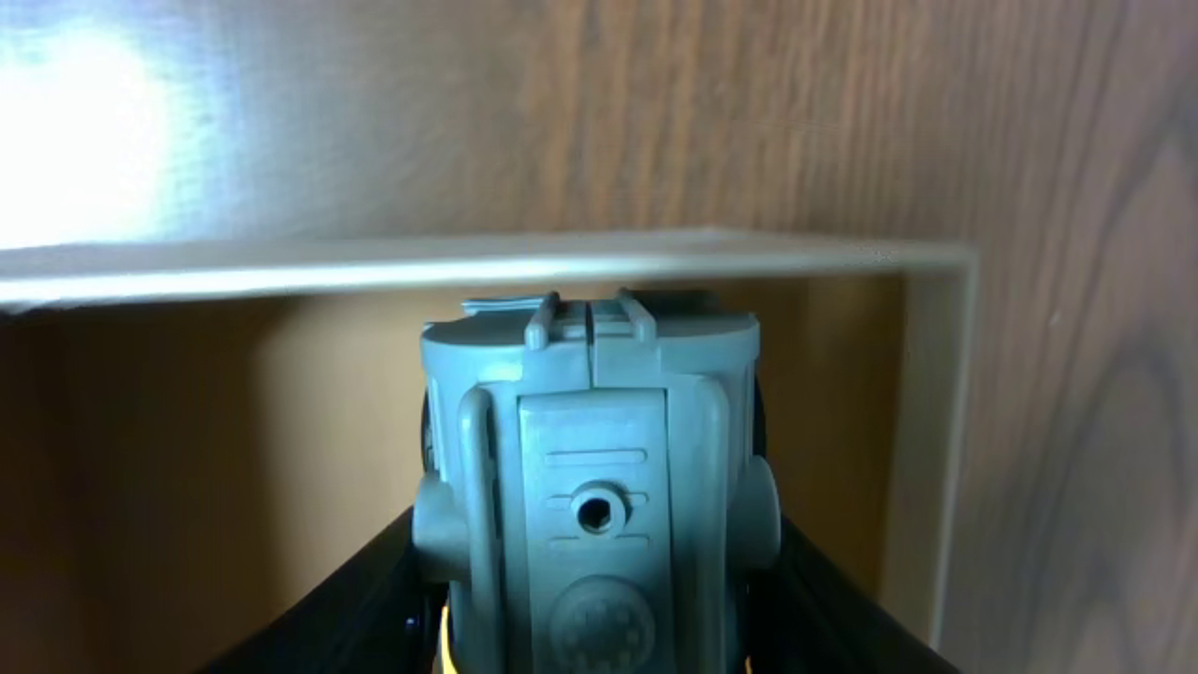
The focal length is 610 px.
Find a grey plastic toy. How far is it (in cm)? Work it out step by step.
Pixel: (596, 521)
Edge pixels: (422, 482), (772, 482)
Size in pixels = 772 - 422 = 350 px
Actual size ≈ 4.5 cm
Distance = focal length * actual size / size in pixels = 610 * 4.5 / 350 = 7.8 cm
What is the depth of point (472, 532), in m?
0.071
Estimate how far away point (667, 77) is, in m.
0.181
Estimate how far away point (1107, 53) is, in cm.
21.7
